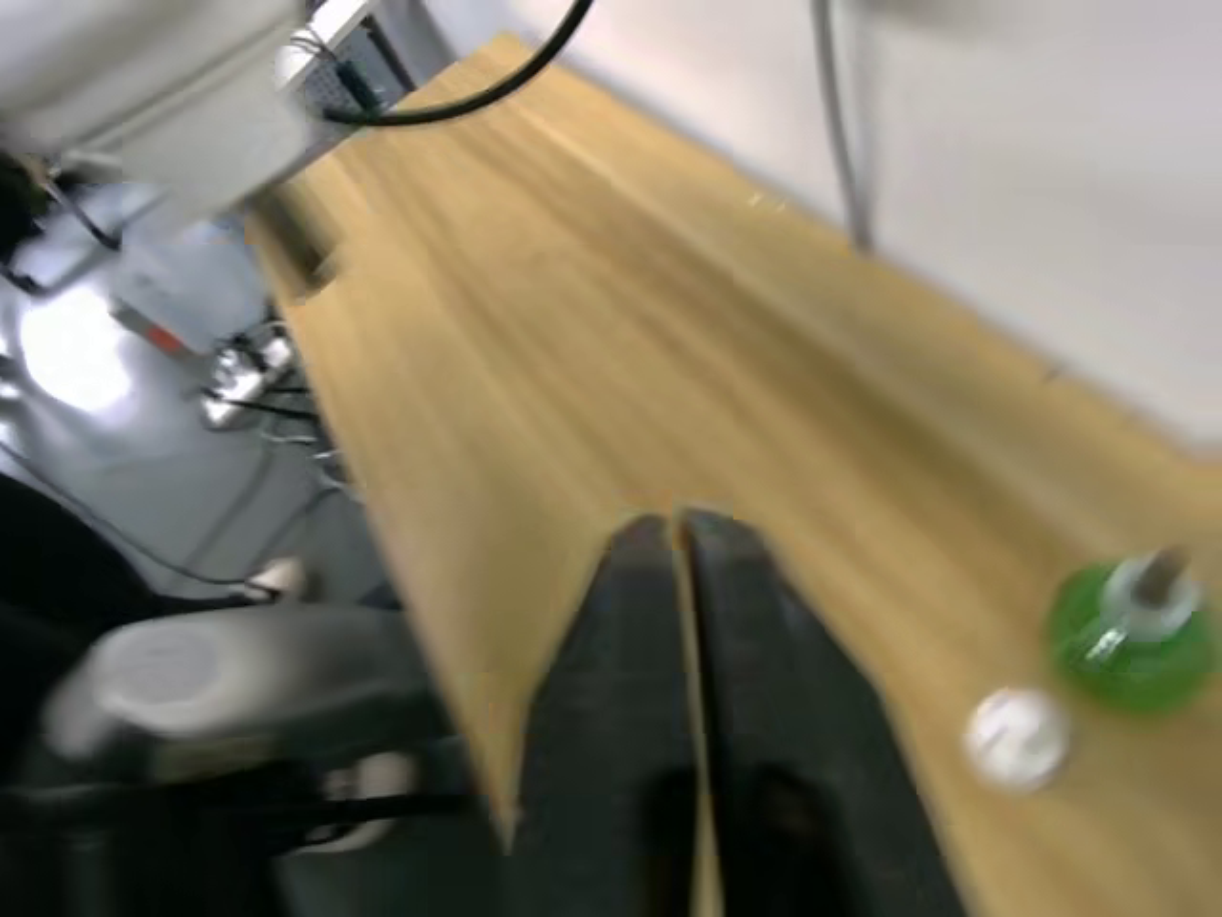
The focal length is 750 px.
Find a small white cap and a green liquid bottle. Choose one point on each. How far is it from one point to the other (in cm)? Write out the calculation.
Small white cap: at (1016, 740), depth ≈ 24.0 cm
Green liquid bottle: at (1131, 639), depth ≈ 22.0 cm
Difference across the image ≈ 4.5 cm
Depth difference = 24.0 − 22.0 = 2.0 cm
Straight-line distance = √(difference across the image² + depth difference²) = √(4.5² + 2.0²) = 4.9 cm
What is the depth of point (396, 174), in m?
0.572
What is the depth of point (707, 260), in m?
0.418
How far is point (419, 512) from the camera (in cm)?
38.7
